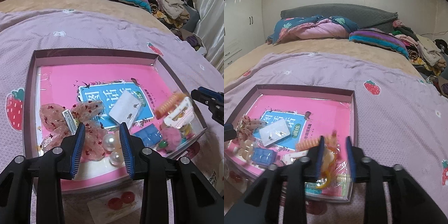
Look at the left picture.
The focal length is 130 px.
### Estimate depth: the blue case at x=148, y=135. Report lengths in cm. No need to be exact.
The distance between the lens and the blue case at x=148, y=135 is 17 centimetres.

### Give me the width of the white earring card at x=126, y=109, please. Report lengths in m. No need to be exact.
Width-wise, the white earring card at x=126, y=109 comes in at 0.04 metres.

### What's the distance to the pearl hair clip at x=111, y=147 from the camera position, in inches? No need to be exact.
Looking through the camera, the pearl hair clip at x=111, y=147 is about 6 inches away.

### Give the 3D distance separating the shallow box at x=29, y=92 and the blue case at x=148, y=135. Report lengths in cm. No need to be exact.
The blue case at x=148, y=135 lies at a distance from the shallow box at x=29, y=92 of about 18 centimetres.

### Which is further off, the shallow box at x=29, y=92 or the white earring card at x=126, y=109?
Of the shallow box at x=29, y=92 and the white earring card at x=126, y=109, the camera is farther from the white earring card.

